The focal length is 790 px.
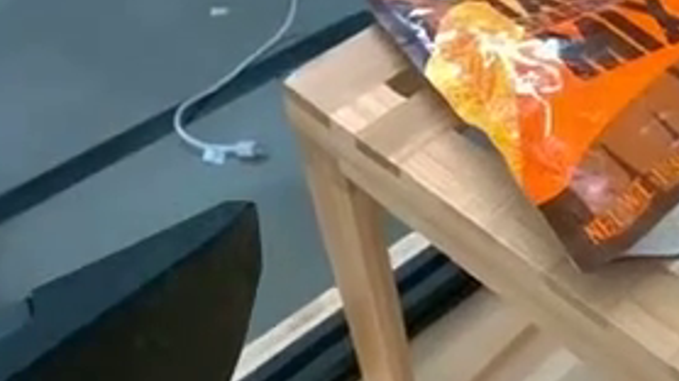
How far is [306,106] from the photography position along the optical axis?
0.683ft

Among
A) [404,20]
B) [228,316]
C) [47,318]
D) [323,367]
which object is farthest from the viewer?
[323,367]

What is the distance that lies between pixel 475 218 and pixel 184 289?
0.092 m

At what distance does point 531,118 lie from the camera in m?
0.163

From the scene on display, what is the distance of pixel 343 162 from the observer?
20.8cm

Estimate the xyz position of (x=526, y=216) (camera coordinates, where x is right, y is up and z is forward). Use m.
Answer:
(0.041, -0.005, 0.169)

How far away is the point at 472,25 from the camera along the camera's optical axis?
0.189m

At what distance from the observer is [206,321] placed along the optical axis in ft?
0.317

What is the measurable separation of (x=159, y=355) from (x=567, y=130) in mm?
100

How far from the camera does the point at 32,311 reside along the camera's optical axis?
8.1 cm

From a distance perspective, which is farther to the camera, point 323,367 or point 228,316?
point 323,367

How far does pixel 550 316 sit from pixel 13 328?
0.114m

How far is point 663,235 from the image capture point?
144 mm

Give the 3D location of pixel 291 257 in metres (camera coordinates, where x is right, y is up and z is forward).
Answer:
(-0.074, -0.110, 1.388)

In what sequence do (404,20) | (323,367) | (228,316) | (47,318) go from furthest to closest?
1. (323,367)
2. (404,20)
3. (228,316)
4. (47,318)

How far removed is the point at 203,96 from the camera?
1.734m

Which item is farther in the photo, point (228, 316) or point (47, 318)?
point (228, 316)

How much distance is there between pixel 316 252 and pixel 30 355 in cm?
131.7

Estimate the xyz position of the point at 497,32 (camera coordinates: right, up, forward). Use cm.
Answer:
(3.8, 3.8, 18.5)

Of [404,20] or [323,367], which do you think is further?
[323,367]

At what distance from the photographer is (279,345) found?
13.41 inches

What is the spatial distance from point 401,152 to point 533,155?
0.132 feet

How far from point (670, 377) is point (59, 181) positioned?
1.590 m
